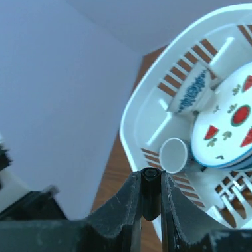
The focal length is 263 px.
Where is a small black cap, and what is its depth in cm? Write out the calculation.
Position in the image: (151, 178)
Edge pixels: (150, 167), (150, 221)
Size in the image = 221 - 167 = 54 px
Real size ≈ 2.9 cm
Depth = focal length · real size / size in the image = 263 · 2.9 / 54 = 14.1 cm
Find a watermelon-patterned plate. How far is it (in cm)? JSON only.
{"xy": [239, 113], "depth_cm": 43.4}
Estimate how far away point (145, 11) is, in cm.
78.3
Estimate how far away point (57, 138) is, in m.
0.850
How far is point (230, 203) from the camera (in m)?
0.467
